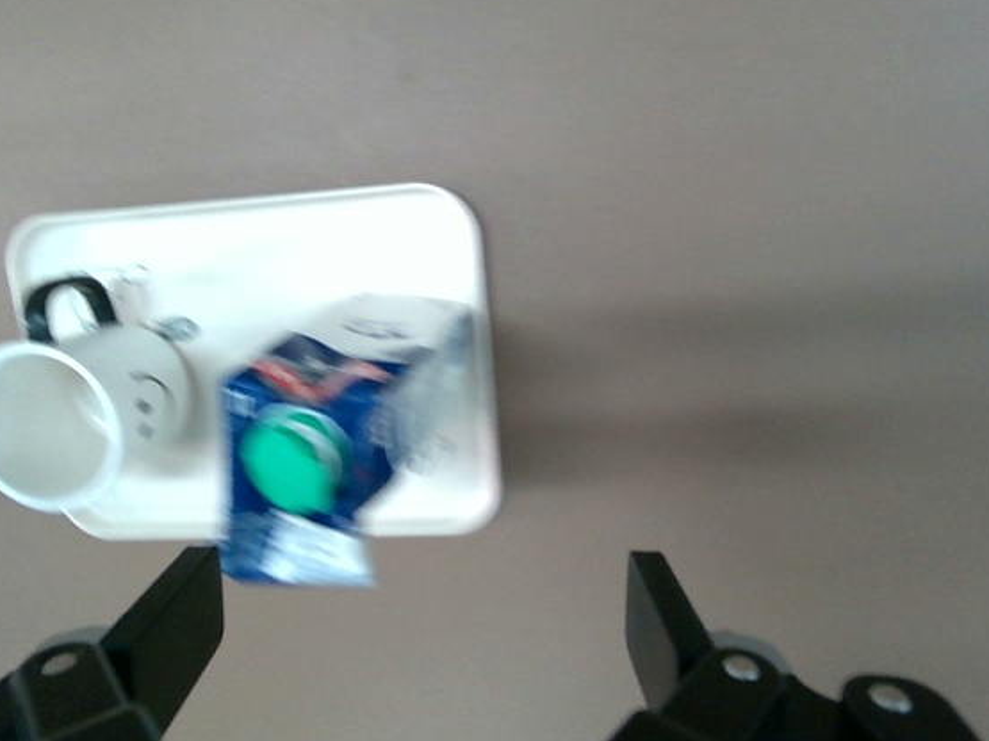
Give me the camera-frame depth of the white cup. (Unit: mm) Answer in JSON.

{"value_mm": 426}

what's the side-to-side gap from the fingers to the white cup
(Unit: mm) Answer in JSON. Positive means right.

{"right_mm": -249}

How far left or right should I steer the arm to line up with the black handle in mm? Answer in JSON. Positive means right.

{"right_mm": -230}

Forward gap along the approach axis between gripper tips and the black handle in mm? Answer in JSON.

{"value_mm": 281}

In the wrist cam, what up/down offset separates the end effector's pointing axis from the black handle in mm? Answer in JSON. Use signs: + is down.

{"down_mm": -44}

